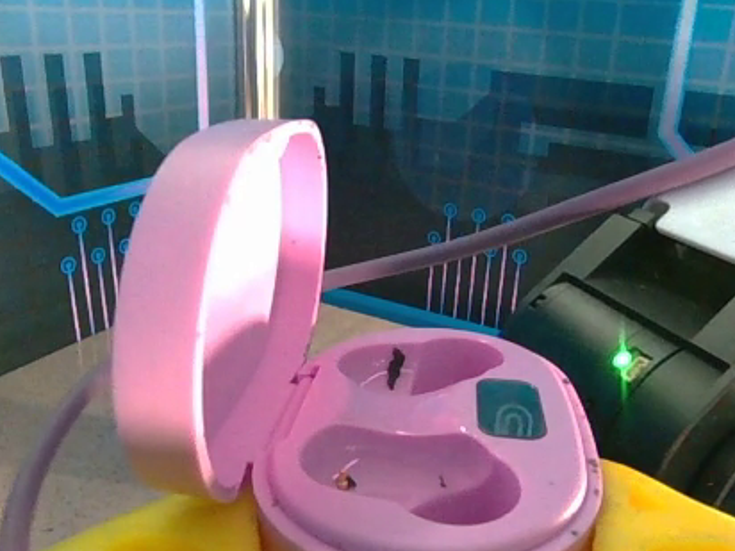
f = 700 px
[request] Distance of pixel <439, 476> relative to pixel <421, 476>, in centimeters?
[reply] 0.2 cm
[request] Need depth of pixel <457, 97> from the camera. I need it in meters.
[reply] 0.780 m
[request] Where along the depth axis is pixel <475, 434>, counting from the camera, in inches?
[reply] 3.3 in
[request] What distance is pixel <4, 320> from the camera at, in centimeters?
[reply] 68.9 cm
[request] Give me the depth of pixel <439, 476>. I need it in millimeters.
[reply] 82 mm
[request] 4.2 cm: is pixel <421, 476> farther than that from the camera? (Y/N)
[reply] Y
